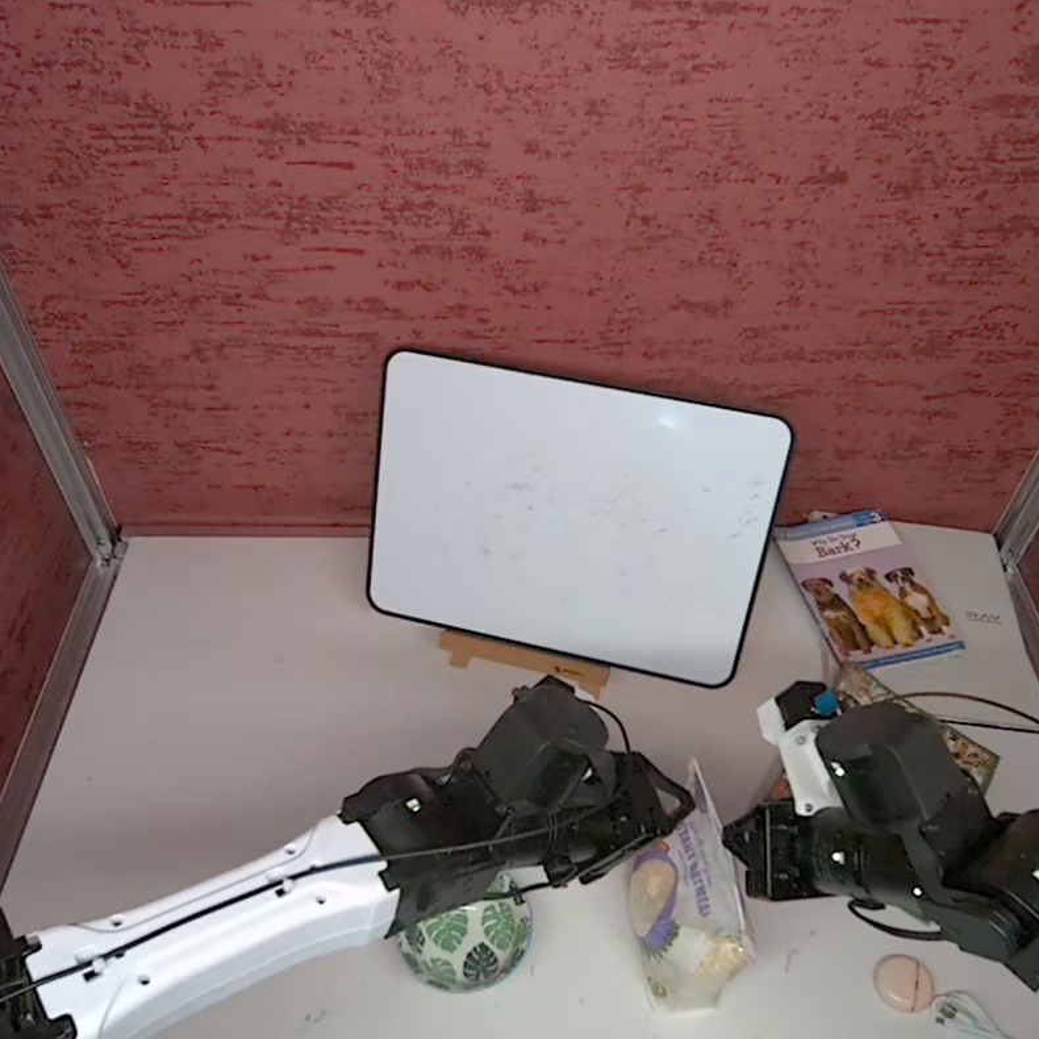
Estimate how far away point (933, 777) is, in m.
0.536
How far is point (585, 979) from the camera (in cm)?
87.1
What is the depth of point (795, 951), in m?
0.891
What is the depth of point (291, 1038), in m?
0.840
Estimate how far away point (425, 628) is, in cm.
108.0
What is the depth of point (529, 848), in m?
0.616
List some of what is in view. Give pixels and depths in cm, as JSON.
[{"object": "white whiteboard black frame", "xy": [616, 534], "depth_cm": 97.5}, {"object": "dog cover book", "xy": [875, 608], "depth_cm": 113.1}]
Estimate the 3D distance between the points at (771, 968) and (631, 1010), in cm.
13.7
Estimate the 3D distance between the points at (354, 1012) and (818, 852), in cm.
45.8
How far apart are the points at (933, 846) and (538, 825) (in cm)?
23.5
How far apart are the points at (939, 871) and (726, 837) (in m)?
0.218
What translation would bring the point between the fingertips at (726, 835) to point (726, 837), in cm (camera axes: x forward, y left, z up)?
-0.7, 0.2, 0.1
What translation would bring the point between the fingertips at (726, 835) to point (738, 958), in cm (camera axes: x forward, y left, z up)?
3.7, -1.8, -10.8
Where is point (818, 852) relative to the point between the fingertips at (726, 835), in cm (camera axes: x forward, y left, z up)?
-11.9, -3.4, 1.5
